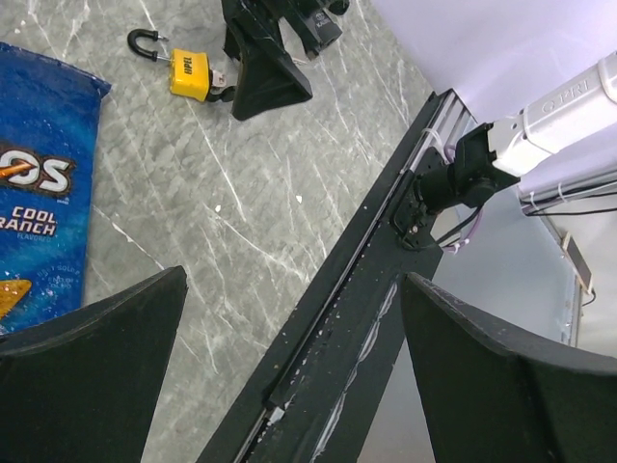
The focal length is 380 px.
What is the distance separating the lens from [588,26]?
58.6cm

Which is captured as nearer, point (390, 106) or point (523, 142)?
point (523, 142)

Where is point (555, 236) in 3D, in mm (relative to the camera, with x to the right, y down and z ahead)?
(586, 7, 881)

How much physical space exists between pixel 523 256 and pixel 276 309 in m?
0.594

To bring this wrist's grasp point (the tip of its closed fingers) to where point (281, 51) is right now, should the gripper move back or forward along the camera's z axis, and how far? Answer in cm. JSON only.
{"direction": "forward", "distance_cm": 12.6}

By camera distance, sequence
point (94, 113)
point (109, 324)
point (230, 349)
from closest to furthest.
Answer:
point (109, 324) < point (94, 113) < point (230, 349)

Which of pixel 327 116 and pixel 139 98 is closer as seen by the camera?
pixel 139 98

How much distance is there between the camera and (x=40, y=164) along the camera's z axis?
0.904 feet

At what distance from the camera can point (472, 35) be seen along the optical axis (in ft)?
2.197

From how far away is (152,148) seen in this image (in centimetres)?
36.6

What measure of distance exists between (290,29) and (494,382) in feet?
1.808

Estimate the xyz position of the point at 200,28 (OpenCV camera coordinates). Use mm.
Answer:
(-124, -238, 434)

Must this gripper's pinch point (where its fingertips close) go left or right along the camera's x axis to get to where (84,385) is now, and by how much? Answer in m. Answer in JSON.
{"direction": "left", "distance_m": 0.044}

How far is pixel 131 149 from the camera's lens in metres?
0.353

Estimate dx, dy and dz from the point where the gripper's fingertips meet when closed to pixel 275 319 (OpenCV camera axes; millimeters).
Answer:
(-28, 73, 248)

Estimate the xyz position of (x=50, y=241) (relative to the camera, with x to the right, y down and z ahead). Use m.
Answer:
(-0.187, 0.006, 0.273)

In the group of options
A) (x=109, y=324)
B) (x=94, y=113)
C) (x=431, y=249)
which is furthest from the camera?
(x=431, y=249)

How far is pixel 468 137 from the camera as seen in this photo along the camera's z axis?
50.3 centimetres

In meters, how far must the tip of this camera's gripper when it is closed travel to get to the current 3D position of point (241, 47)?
0.202

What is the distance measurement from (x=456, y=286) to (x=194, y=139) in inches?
17.45

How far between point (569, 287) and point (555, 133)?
0.607 meters

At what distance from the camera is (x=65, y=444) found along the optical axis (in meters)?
0.079

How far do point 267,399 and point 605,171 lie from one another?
2.437 feet

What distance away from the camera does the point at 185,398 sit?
32.7 cm

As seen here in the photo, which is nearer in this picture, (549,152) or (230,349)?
(230,349)

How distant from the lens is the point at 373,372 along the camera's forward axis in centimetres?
45.1

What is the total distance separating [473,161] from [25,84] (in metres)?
0.474
